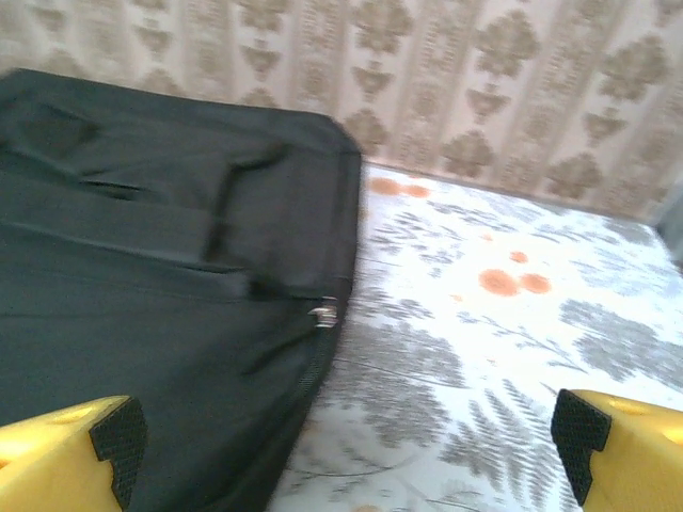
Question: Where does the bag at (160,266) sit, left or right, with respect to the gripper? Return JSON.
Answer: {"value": "left"}

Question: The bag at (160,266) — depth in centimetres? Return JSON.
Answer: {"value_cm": 24}

